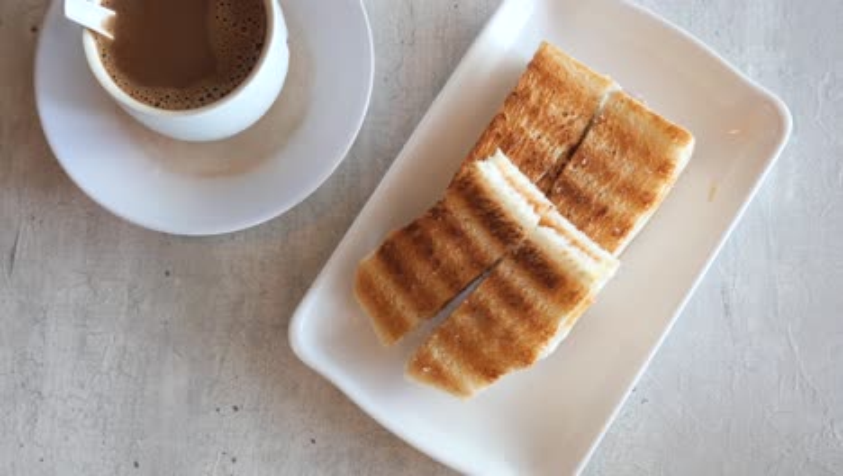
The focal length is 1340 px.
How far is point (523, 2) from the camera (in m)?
0.58
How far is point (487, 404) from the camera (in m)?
0.58
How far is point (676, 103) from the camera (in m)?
0.59
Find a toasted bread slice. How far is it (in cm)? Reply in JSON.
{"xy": [516, 311], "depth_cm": 56.0}
